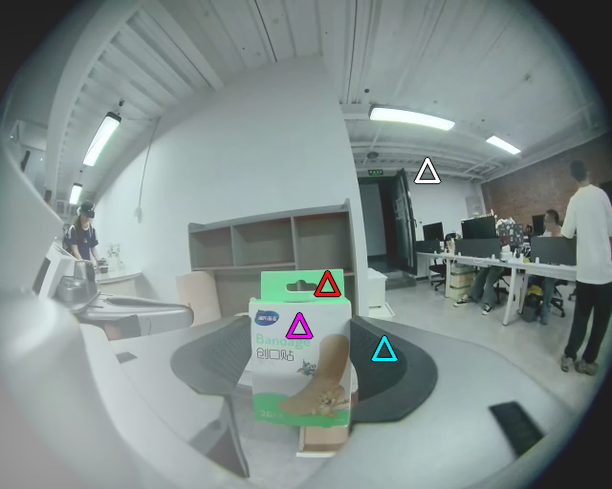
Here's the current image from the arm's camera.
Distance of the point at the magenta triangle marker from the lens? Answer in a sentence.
The distance between the lens and the point at the magenta triangle marker is 3.3 in.
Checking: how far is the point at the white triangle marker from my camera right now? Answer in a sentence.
Along the camera's viewing axis, the point at the white triangle marker is 100.7 in out.
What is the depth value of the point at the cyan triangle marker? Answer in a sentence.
Seen from the camera, the point at the cyan triangle marker lies at a depth of 2.0 in.
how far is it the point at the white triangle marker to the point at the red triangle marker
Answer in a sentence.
Taking depth into account, the point at the white triangle marker and the point at the red triangle marker are 163.1 in apart.
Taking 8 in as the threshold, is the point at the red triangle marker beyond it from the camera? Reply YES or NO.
NO
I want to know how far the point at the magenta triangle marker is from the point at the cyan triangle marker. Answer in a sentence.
A string stretched from the point at the magenta triangle marker to the point at the cyan triangle marker would measure 2.0 in.
